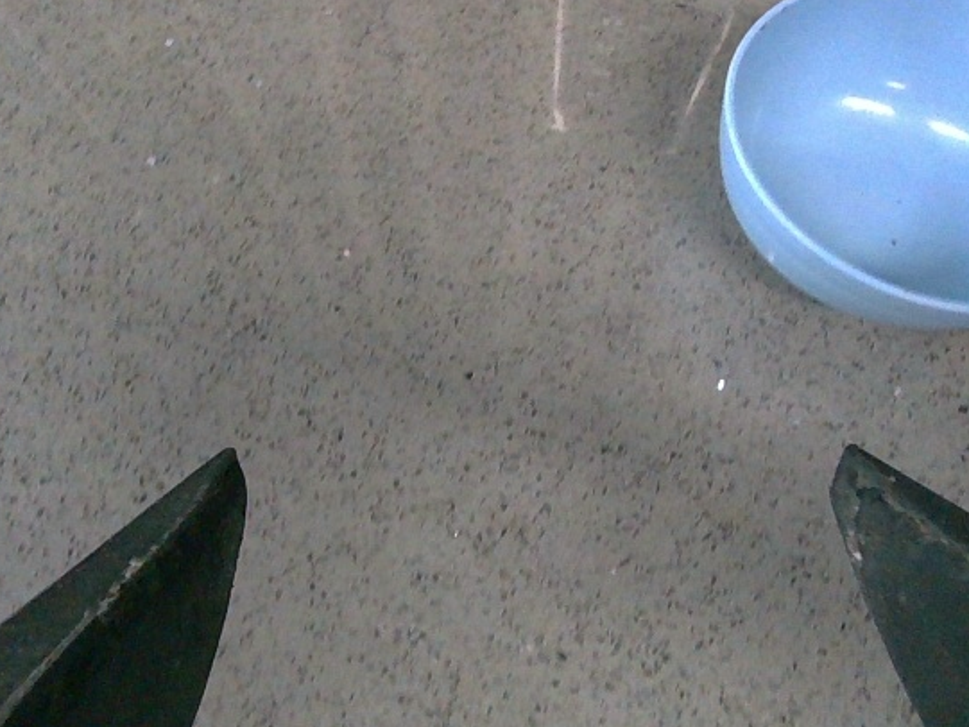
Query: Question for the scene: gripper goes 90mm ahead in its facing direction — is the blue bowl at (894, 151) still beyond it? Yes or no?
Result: yes
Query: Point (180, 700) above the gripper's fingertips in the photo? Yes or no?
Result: No.
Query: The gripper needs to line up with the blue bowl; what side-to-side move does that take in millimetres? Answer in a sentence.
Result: The TCP must translate sideways to align with the blue bowl, by 166mm to the right.
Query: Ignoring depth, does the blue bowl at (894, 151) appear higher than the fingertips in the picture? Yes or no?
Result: Yes.
